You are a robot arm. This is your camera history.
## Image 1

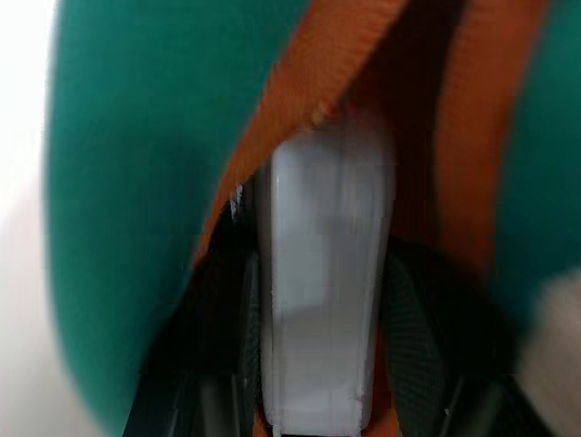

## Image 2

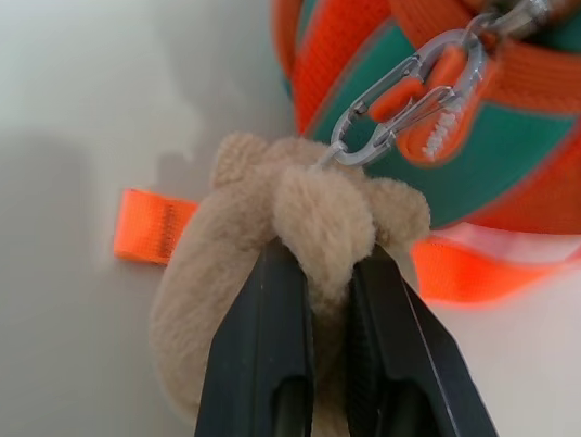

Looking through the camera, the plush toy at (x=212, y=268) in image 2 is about 87 mm away.
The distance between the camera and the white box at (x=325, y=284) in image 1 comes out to 84 mm.
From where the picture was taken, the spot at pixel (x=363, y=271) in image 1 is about 83 mm away.
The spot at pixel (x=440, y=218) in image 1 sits 71 mm from the camera.
